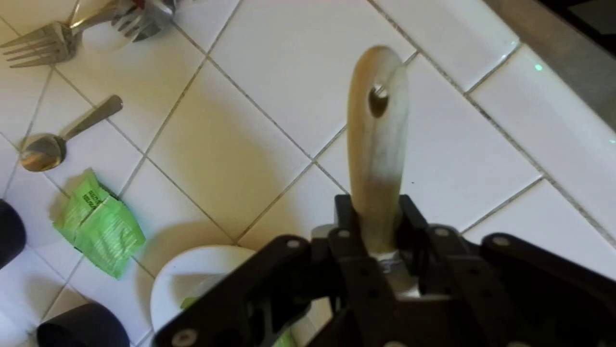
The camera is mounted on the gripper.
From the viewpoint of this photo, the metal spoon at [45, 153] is 34.0 cm away.
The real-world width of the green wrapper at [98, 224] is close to 7.9 cm.
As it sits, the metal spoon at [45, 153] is 2.2 cm tall.
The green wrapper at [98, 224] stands 3.0 cm high.
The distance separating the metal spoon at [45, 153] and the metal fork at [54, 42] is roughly 10.5 cm.
